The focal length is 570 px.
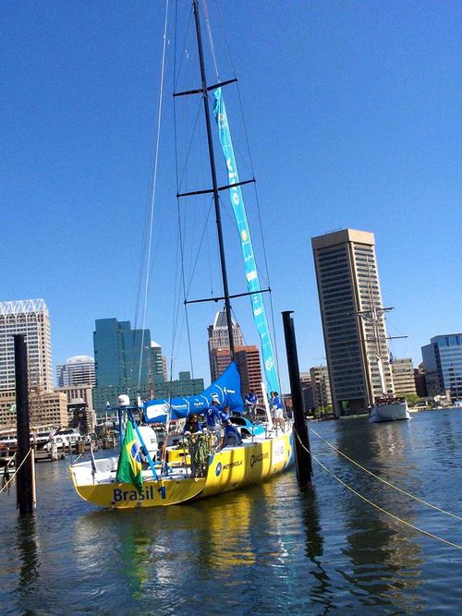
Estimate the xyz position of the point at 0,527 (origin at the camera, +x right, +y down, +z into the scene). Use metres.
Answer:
(-6.86, 6.54, 17.02)

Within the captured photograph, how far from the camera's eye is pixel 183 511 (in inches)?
642

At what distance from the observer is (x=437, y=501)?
14961mm

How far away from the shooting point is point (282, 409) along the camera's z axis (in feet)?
86.1

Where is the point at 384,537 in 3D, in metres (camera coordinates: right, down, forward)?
(3.09, 4.63, 11.51)

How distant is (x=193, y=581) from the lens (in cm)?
954

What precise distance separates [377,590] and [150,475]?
1071 cm

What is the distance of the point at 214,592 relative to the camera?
889cm

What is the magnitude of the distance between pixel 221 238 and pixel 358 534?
54.4 feet

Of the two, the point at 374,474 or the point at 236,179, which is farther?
the point at 236,179

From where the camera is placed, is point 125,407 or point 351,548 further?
point 125,407

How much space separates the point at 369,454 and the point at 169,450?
15.7 metres

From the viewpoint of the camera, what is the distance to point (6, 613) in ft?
28.8

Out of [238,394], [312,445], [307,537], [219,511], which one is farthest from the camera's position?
[312,445]

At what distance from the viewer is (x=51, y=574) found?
35.7 ft

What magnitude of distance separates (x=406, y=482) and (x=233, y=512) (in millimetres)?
6881

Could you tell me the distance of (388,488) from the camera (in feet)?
59.7

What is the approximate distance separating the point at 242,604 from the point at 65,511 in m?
12.8

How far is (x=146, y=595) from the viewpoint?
909 cm

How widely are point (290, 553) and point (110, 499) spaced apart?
768 centimetres

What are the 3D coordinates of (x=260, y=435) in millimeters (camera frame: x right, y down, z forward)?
(1146, 5021, 22531)

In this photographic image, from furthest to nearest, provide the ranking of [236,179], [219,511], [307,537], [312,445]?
[312,445], [236,179], [219,511], [307,537]

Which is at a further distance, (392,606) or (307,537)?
(307,537)
